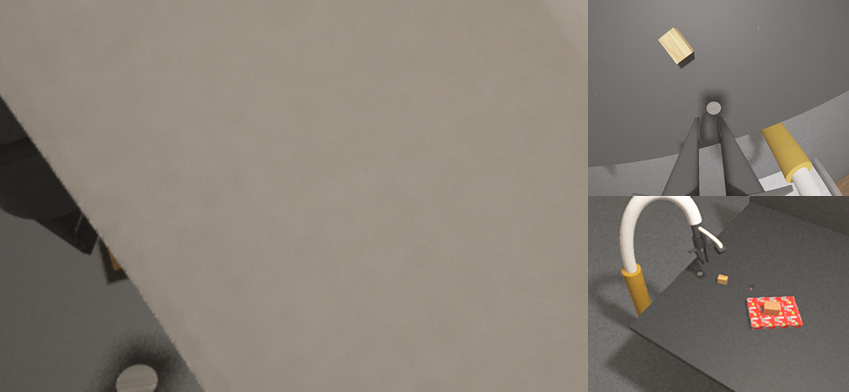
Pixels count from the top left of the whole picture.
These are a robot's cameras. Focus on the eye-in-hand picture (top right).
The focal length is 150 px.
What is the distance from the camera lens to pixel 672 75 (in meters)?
0.221

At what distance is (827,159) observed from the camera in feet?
4.532

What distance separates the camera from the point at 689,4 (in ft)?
0.594

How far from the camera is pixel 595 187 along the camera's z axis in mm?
1335

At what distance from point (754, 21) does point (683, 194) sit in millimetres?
233

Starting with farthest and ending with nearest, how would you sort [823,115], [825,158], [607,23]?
1. [825,158]
2. [823,115]
3. [607,23]

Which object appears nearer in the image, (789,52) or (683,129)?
(789,52)

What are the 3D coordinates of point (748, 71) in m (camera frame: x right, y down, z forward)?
(0.049, -0.042, 0.230)

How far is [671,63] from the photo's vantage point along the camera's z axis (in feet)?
0.698

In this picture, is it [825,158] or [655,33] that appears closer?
[655,33]

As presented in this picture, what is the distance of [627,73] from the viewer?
210 mm

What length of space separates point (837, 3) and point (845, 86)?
7.52 inches

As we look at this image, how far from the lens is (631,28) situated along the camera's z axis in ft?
0.600

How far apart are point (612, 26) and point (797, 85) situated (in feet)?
1.137

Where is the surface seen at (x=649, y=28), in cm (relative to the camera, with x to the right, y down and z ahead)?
(-10.5, -10.7, 18.8)

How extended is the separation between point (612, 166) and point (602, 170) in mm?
259

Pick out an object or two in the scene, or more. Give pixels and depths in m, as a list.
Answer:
- block [676,45]: 0.177 m
- coin [713,107]: 0.247 m

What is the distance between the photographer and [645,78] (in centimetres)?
21.8
